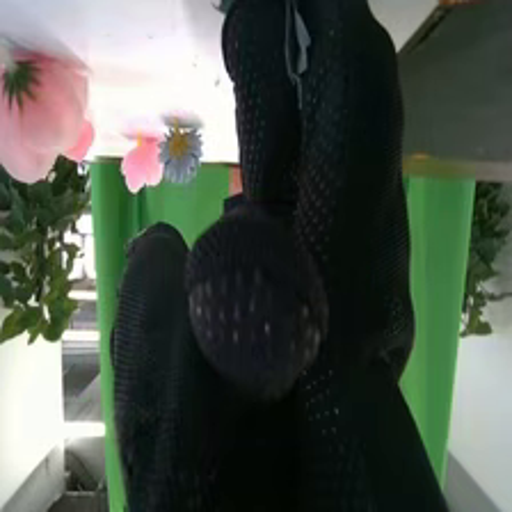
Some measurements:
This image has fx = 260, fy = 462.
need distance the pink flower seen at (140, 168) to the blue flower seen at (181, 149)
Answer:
7.2 centimeters
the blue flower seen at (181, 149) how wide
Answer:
3.0 centimeters
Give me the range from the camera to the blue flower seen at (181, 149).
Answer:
20.3 centimeters
